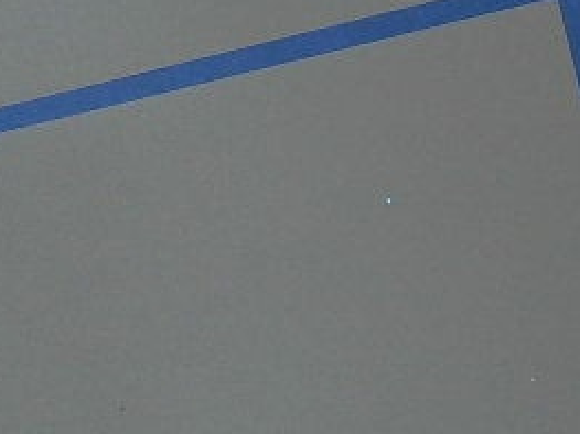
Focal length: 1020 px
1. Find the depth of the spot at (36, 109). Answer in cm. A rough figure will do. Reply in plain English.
The photo places the spot at (36, 109) at a depth of 42 centimeters.
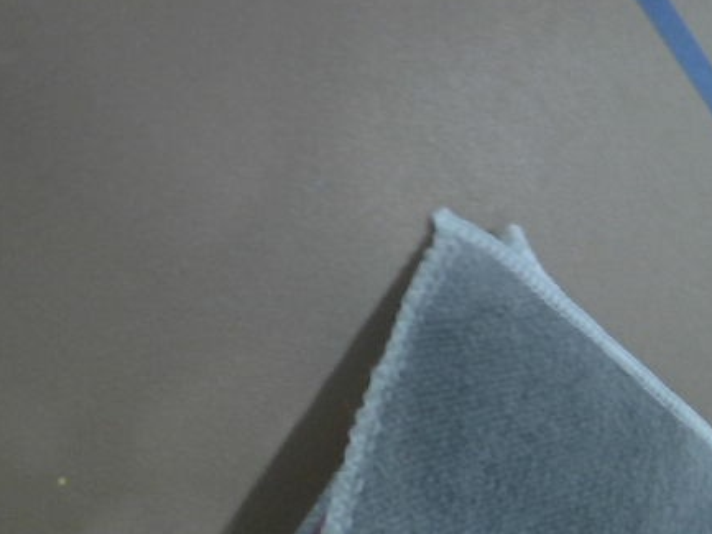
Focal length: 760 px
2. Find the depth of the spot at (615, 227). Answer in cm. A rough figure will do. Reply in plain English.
The photo places the spot at (615, 227) at a depth of 21 centimeters.
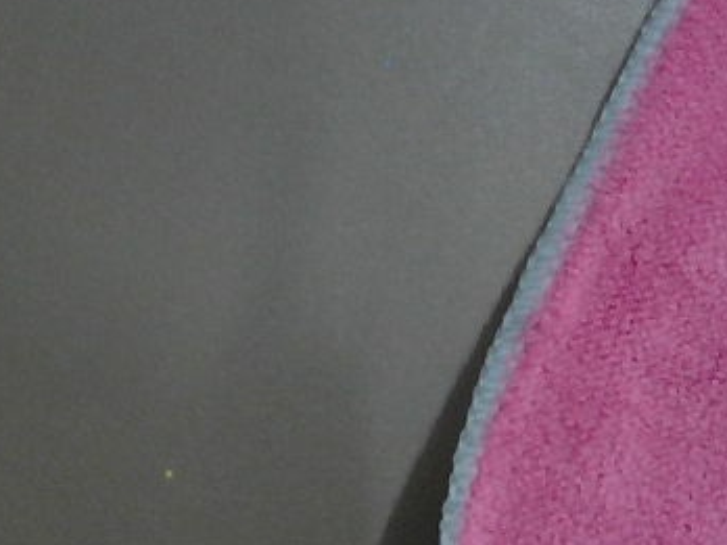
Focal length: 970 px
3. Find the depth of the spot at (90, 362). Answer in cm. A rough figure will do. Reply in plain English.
The photo places the spot at (90, 362) at a depth of 15 centimeters.
